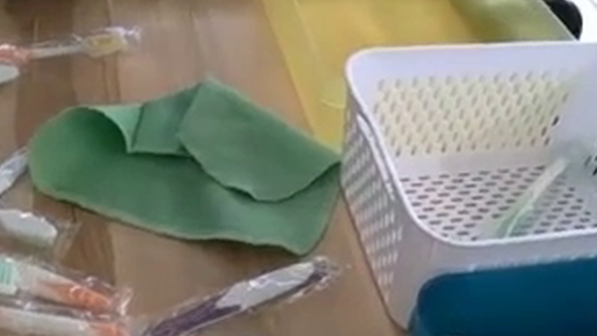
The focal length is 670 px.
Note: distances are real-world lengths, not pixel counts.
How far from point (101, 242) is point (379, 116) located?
0.180 metres

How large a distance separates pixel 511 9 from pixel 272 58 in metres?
0.189

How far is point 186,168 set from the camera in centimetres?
41.4

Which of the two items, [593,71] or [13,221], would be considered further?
[593,71]

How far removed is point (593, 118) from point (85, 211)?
325mm

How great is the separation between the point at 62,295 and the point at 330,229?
15.4 cm

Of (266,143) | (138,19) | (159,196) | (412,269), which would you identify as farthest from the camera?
(138,19)

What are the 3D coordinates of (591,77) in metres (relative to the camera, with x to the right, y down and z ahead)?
(0.186, -0.057, 0.432)

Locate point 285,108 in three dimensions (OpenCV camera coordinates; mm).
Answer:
(-9, -41, 475)

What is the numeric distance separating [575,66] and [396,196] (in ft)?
0.620

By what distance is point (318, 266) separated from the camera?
0.371 metres

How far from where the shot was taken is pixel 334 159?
1.395 feet

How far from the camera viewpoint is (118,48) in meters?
0.503

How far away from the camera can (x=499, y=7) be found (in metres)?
0.544

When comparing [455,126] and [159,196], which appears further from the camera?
[455,126]

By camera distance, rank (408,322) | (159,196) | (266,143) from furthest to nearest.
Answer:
(266,143) → (159,196) → (408,322)

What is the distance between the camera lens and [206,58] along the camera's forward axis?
508 millimetres

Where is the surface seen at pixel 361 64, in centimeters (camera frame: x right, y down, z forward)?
(3.5, -5.6, 38.3)

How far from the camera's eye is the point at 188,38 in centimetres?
52.3

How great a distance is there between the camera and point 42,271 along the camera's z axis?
34.0 cm

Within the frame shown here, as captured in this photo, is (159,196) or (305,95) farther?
(305,95)

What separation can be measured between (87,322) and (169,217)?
8.4 cm

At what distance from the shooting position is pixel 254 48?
1.717 feet
